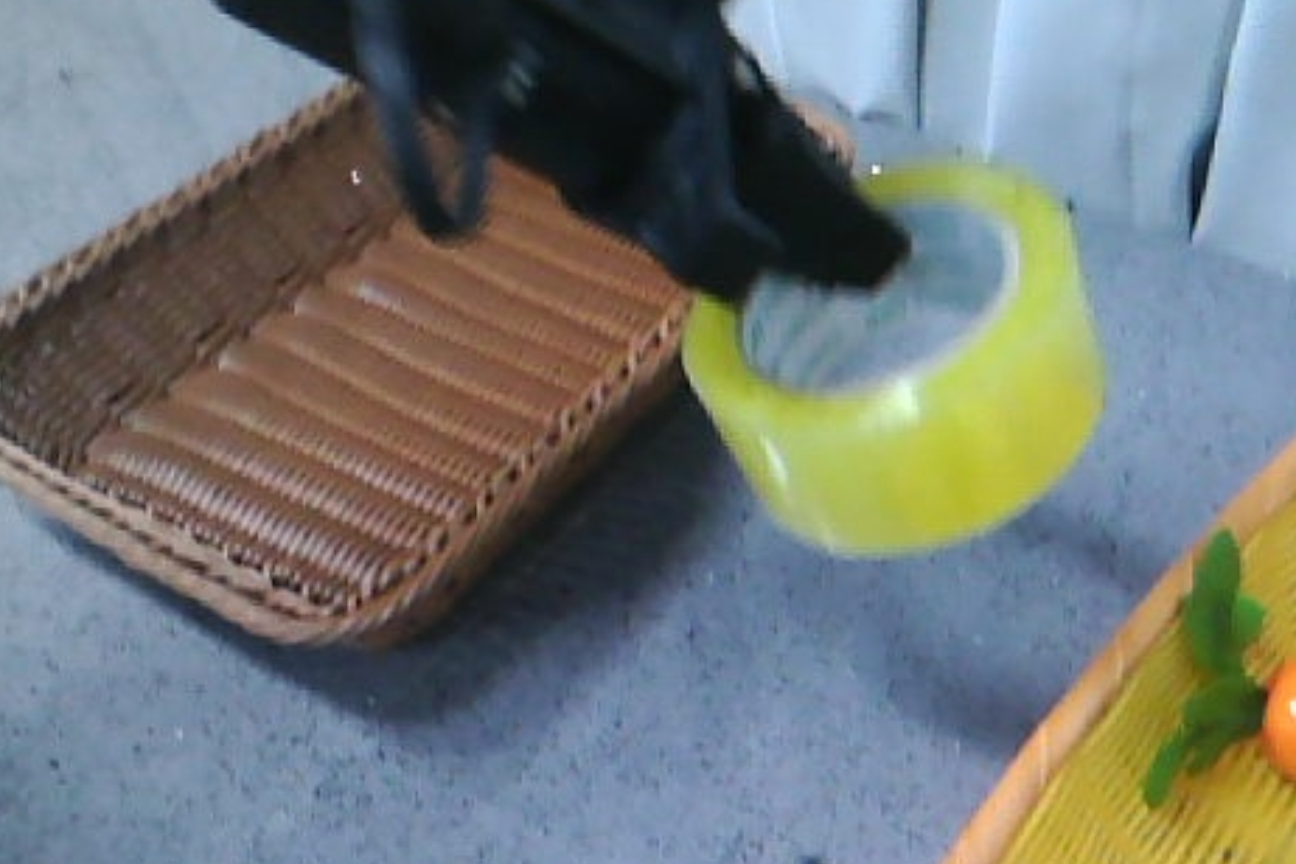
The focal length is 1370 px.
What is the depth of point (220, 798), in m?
0.480
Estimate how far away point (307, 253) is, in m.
0.635
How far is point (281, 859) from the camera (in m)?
0.465
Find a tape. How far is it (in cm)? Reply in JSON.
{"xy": [901, 416], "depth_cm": 32.0}
